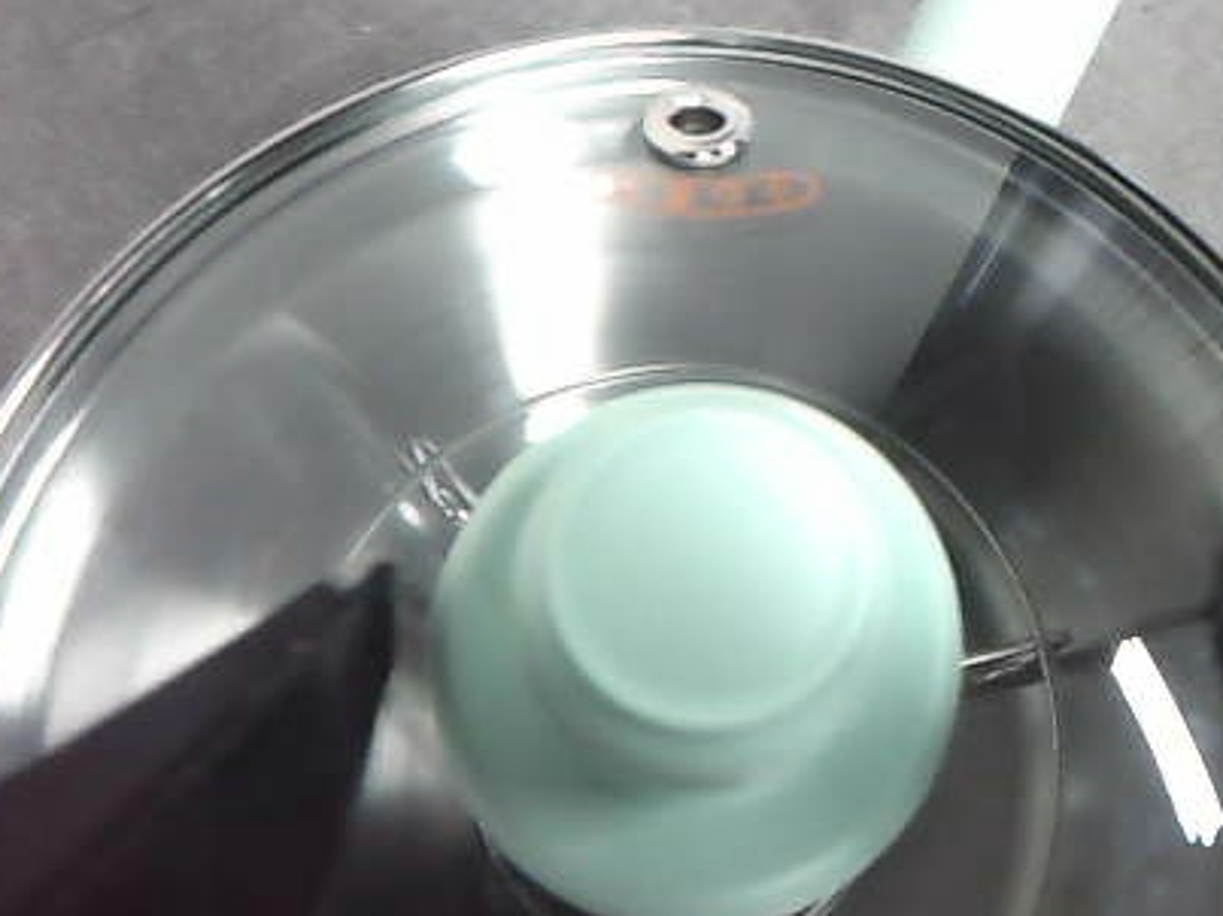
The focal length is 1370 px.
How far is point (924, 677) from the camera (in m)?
0.12
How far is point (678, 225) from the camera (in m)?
0.17
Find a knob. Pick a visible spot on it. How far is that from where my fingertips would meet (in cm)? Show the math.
Where the fingertips would meet: at (816, 596), depth ≈ 12.3 cm
Knob: at (699, 647), depth ≈ 10.9 cm
Forward = object depth - fingertip depth = 10.9 - 12.3 = -1.4 cm
Right of the fingertips ≈ -0.9 cm
Down from the fingertips ≈ 0.1 cm
Straight-line distance = √(forward² + right² + down²) = √((-1.4)² + (-0.9)² + 0.1²) = 1.7 cm
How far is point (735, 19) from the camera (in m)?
0.35
